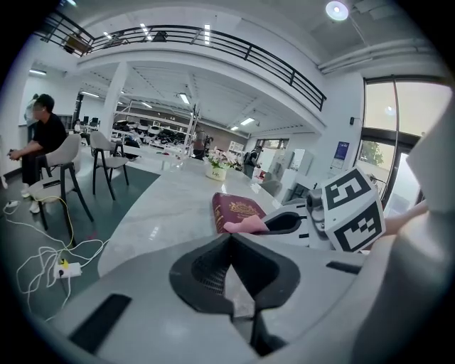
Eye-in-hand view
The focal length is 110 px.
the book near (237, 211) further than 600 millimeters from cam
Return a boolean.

False

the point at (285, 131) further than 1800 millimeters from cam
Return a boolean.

True

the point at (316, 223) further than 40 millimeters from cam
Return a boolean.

True

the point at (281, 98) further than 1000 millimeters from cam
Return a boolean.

True

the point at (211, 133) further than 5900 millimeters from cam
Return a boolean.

False

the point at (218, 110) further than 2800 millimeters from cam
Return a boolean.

True

